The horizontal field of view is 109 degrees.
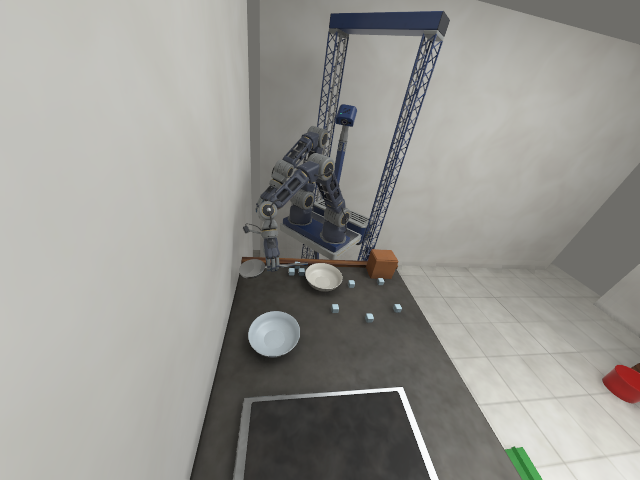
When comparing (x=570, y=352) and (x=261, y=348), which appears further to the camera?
(x=570, y=352)

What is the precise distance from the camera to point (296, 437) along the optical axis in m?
0.600

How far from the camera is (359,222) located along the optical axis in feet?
5.119

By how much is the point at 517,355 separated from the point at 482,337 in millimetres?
266

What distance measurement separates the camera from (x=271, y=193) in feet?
3.607

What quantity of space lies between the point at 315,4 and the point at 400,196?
1.553 m

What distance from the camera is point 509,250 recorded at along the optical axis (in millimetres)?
2865

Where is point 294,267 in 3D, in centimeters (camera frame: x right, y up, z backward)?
(-13.1, -14.1, -118.4)

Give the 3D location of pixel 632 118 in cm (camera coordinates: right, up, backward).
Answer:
(284.4, 110.6, -209.8)

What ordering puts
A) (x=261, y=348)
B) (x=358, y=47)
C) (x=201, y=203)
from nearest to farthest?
(x=201, y=203) → (x=261, y=348) → (x=358, y=47)

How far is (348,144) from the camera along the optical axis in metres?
1.919

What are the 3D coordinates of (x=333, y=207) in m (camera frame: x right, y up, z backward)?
(0.070, 0.170, -1.203)

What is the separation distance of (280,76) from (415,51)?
0.966m

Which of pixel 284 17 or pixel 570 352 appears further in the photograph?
pixel 570 352

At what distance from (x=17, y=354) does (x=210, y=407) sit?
2.074 ft

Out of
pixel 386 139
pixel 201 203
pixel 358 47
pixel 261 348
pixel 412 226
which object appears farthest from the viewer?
pixel 412 226

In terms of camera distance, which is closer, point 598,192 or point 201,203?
point 201,203

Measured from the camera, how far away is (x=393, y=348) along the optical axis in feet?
2.901

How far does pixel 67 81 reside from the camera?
0.619 feet

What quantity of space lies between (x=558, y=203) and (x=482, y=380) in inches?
86.38

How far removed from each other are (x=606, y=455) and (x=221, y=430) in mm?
2333

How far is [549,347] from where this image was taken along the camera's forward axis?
80.99 inches

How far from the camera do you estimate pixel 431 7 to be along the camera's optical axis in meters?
1.503
